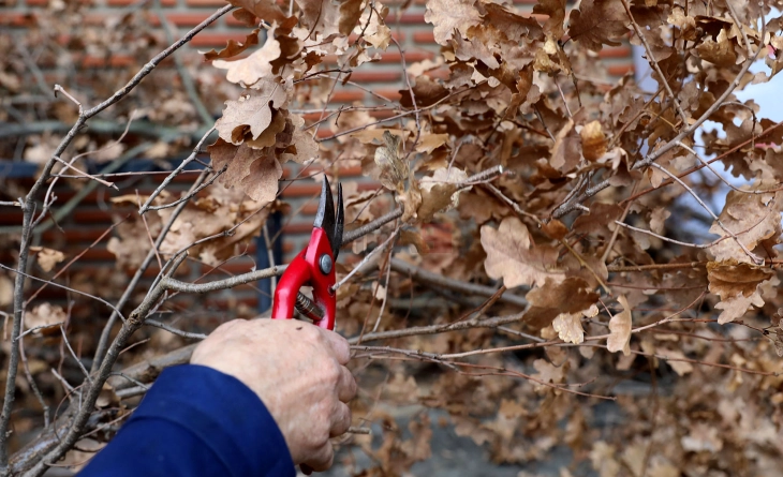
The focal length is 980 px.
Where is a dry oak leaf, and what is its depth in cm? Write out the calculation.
Pixel: (518, 255)
Endpoints: (481, 230), (559, 282)
Size in pixels = sqrt((559 - 481)^2 + (282 - 230)^2) = 94 px
Physical size: about 7.3 cm
Distance = focal length * physical size / size in pixels = 980 * 7.3 / 94 = 76.1 cm
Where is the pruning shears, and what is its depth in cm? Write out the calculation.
Pixel: (314, 267)
Endpoints: (301, 313), (338, 183)
Size in pixels = sqrt((338 - 301)^2 + (313 - 183)^2) = 135 px
Physical size: about 10.9 cm
Distance = focal length * physical size / size in pixels = 980 * 10.9 / 135 = 79.1 cm
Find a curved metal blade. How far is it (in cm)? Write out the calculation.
Pixel: (328, 217)
Endpoints: (324, 176), (335, 257)
Size in pixels = sqrt((335 - 324)^2 + (257 - 176)^2) = 82 px
Physical size: about 6.7 cm
Distance = focal length * physical size / size in pixels = 980 * 6.7 / 82 = 80.1 cm
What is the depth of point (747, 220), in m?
0.76
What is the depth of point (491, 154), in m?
0.98
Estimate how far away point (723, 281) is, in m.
0.73
